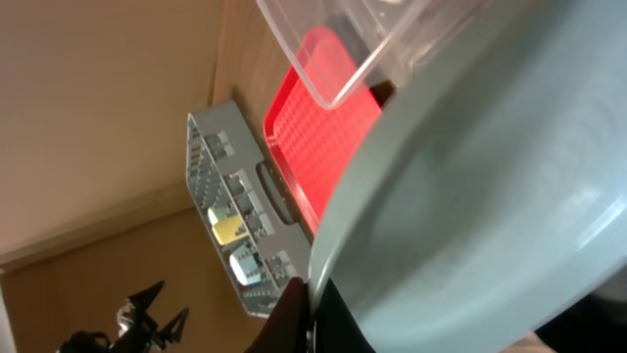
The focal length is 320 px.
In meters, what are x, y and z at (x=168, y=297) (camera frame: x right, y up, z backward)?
(-0.495, -0.427, -1.103)

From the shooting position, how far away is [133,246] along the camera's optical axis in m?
1.143

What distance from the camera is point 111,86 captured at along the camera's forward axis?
628 millimetres

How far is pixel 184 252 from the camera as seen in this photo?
1187 mm

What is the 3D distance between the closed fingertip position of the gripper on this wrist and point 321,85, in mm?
206

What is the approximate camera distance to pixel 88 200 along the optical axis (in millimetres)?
963

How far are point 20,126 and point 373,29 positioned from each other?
0.673 meters

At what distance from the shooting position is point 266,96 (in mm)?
573

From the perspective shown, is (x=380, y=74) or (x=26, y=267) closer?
(x=380, y=74)

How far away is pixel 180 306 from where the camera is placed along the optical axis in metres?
1.106

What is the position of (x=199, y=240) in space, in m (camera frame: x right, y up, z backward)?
(-0.429, -0.252, -1.222)

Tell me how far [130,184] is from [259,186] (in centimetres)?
58.5

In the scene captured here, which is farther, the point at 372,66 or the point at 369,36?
the point at 369,36

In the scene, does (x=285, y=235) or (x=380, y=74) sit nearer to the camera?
(x=380, y=74)

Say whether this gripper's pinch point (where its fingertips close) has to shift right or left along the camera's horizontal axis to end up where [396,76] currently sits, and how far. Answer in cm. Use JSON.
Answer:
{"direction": "right", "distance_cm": 8.6}

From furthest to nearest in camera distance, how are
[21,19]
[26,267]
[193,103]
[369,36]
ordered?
[26,267]
[193,103]
[21,19]
[369,36]

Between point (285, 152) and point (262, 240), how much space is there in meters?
0.183

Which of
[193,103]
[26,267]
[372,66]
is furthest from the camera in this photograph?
[26,267]

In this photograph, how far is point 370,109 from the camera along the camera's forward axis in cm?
36.7

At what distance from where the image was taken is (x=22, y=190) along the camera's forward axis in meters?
0.757

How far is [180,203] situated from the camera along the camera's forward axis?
1.226 meters

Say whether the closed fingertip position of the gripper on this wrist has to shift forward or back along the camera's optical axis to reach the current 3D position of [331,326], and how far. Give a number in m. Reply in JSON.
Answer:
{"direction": "back", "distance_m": 0.030}

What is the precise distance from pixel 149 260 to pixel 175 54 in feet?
2.636

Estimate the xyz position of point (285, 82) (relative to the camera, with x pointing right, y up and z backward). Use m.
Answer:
(-0.037, 0.137, -0.471)

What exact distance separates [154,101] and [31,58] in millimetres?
252

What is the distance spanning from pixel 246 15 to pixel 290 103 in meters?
0.170

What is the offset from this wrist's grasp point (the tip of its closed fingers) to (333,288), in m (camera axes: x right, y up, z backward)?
(0.006, 0.005, 0.013)
